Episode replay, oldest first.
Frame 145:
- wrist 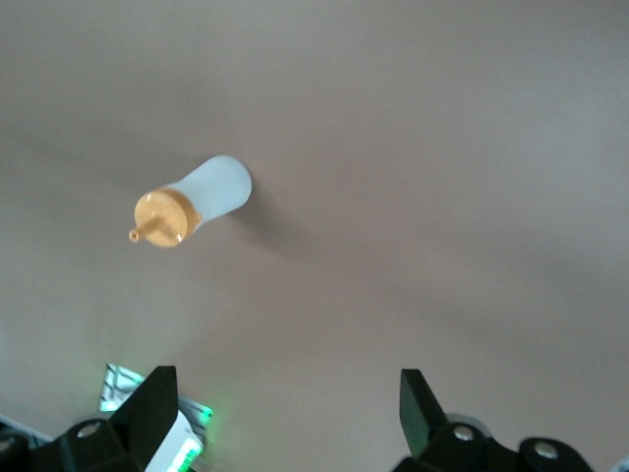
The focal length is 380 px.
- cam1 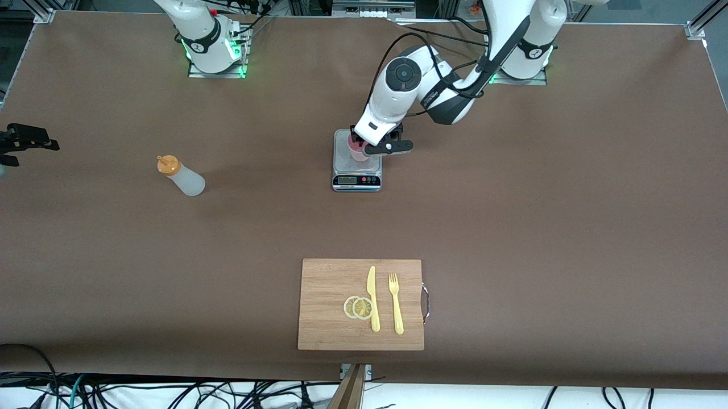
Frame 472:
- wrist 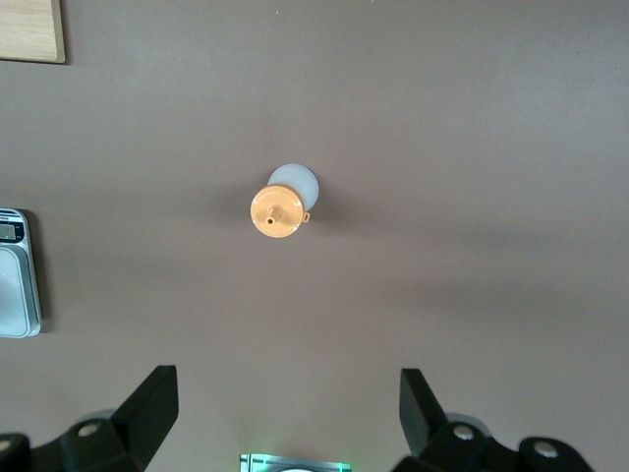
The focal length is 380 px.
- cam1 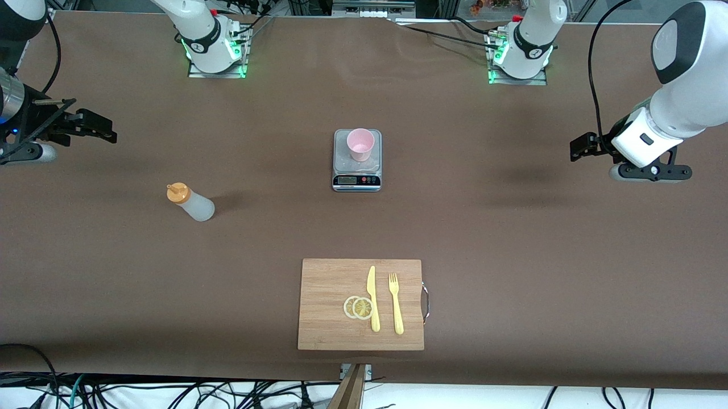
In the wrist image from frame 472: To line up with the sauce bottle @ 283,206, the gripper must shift left.
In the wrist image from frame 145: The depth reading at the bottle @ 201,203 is 37.6cm.
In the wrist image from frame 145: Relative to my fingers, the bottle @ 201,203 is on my left.
